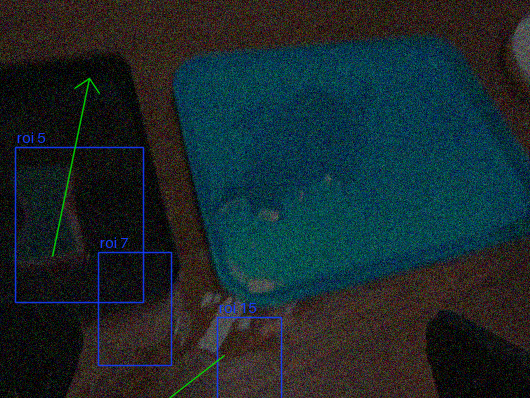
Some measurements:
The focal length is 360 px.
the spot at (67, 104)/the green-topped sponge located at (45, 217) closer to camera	the green-topped sponge located at (45, 217)
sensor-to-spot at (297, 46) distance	47.0 centimetres
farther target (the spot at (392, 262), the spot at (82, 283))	the spot at (392, 262)
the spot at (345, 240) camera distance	38.5 centimetres
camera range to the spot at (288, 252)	36.9 centimetres
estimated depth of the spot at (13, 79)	36.7 centimetres
